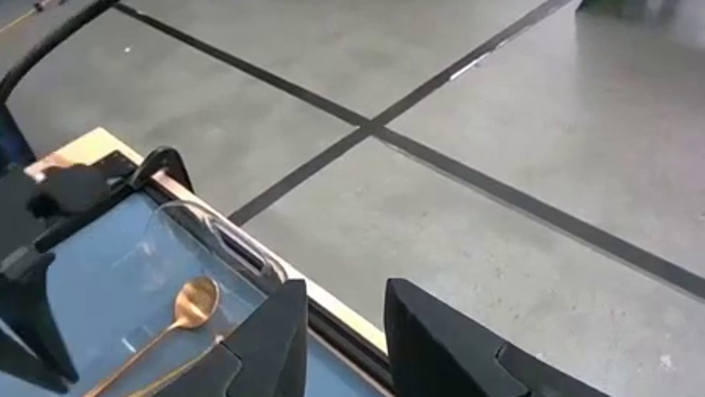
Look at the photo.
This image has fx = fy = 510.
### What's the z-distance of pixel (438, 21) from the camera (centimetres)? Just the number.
271.8

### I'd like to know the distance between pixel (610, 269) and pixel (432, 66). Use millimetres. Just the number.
1259

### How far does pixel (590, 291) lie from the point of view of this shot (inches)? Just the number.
58.3

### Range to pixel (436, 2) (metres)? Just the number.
2.881

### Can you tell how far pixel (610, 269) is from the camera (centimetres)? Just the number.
153.1

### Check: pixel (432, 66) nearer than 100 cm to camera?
no

